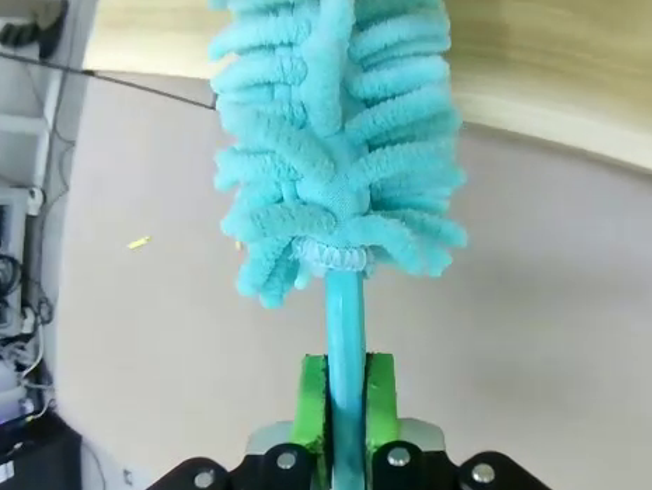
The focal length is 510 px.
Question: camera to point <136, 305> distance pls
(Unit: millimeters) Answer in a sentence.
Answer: The estimated depth of point <136, 305> from the camera is 499 mm.

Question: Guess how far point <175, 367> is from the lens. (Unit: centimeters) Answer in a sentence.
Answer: Point <175, 367> sits 48.4 cm from the camera.

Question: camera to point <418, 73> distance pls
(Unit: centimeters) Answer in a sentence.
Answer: Point <418, 73> appears at a camera distance of 11.0 cm.

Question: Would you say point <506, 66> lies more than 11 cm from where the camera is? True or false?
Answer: True

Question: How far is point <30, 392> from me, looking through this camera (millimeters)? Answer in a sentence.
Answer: In this image, the depth of point <30, 392> is roughly 1846 mm.

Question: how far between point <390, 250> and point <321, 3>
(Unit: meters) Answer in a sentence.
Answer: The segment joining point <390, 250> and point <321, 3> has a length of 0.059 m.

